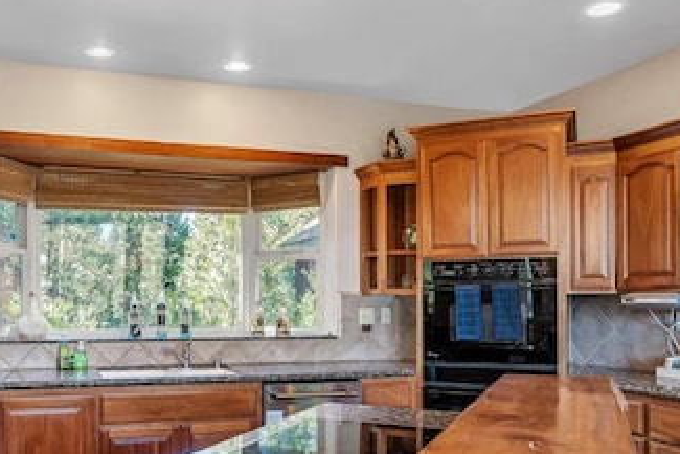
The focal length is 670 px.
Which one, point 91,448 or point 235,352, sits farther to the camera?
point 235,352

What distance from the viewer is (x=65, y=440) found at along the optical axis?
3.07 meters

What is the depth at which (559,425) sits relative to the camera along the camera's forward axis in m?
1.28

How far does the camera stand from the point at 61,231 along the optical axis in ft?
13.4

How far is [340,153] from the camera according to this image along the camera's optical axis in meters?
4.58

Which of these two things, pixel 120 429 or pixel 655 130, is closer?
pixel 120 429

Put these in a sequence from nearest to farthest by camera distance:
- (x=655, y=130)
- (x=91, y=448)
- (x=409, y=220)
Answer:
1. (x=91, y=448)
2. (x=655, y=130)
3. (x=409, y=220)

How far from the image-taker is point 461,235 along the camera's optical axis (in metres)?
4.05

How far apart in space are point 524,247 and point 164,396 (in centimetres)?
216

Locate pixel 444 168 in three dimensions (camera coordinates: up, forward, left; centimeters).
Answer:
(32, 412, -58)

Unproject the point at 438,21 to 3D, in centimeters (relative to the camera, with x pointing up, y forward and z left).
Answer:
(98, 351, -45)

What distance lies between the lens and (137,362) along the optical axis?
3.87m

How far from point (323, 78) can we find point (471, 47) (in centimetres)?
89

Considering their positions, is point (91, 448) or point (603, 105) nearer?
point (91, 448)

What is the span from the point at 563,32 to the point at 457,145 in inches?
30.1

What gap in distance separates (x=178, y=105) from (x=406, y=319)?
2.07m

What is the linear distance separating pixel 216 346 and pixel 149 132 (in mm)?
1384

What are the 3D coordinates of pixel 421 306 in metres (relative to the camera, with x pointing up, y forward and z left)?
(-0.49, 4.10, -0.47)

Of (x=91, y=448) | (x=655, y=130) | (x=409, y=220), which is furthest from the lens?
(x=409, y=220)

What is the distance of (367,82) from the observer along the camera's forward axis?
172 inches

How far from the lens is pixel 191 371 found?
3.79 metres

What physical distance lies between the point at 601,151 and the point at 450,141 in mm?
789

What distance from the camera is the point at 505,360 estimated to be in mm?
3927
